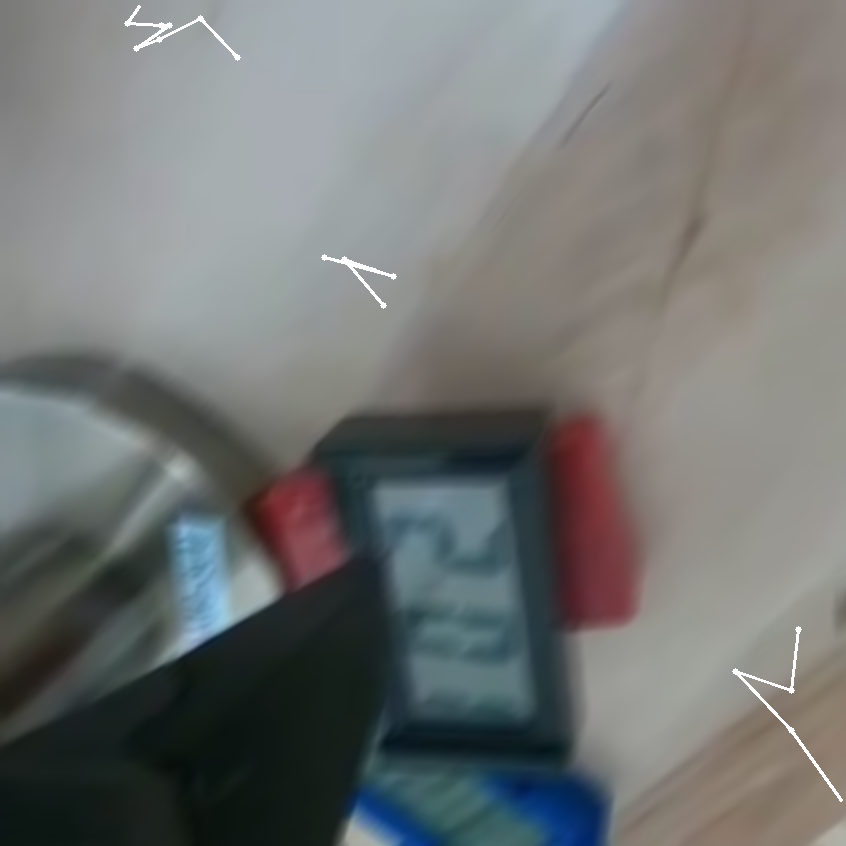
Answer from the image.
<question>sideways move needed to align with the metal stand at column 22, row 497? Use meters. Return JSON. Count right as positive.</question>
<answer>{"right_m": -0.116}</answer>
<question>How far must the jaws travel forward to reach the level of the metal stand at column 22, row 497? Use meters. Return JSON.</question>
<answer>{"value_m": 0.056}</answer>
